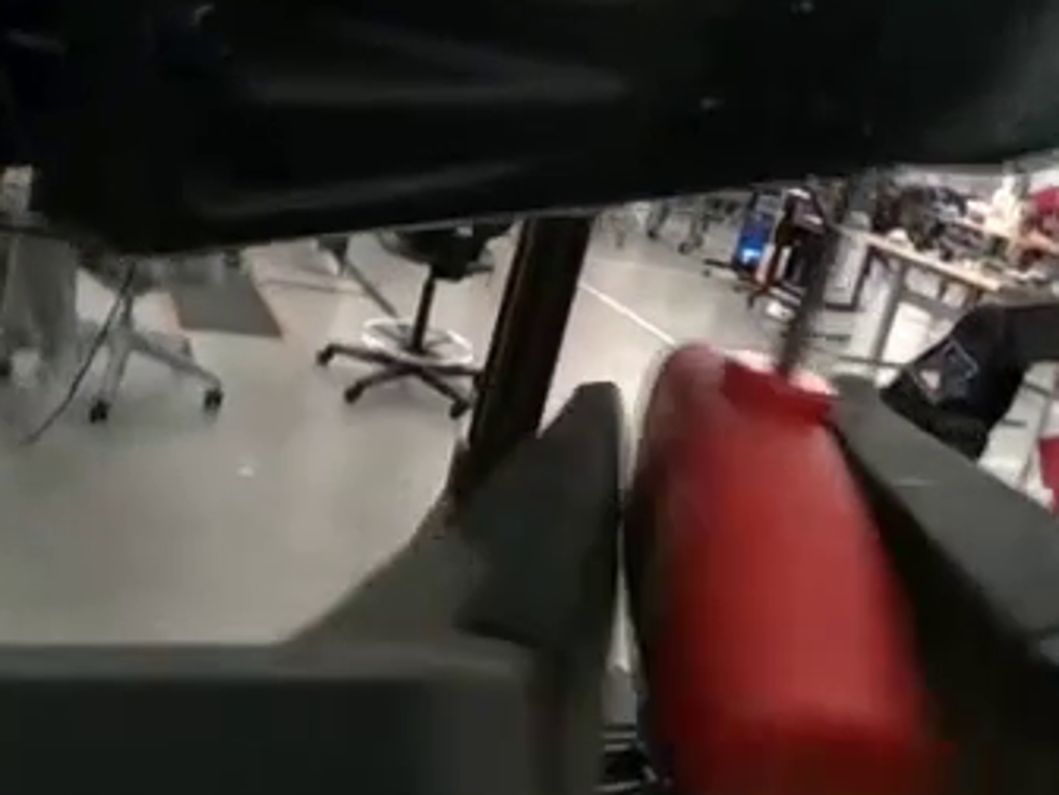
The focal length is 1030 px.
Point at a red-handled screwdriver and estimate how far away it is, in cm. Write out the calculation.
Pixel: (767, 600)
Edge pixels: (639, 621), (885, 551)
Size in the image = √((885 − 639)² + (621 − 551)²) = 256 px
True size ≈ 1.9 cm
Depth = focal length × true size / size in the image = 1030 × 1.9 / 256 = 7.6 cm
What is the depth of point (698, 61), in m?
0.09
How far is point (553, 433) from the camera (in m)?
0.09
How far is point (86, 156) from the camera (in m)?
0.09
